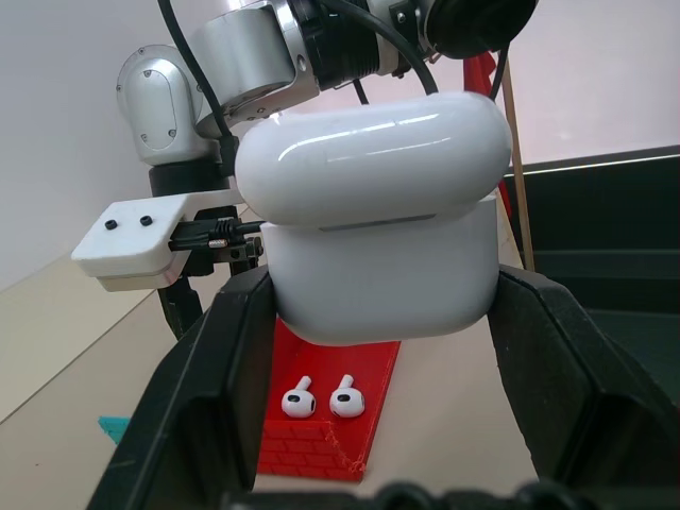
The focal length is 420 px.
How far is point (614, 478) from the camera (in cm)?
6.1
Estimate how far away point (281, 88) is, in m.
0.23
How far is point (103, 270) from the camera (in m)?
0.17
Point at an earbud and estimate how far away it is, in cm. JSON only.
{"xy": [345, 398], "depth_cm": 21.5}
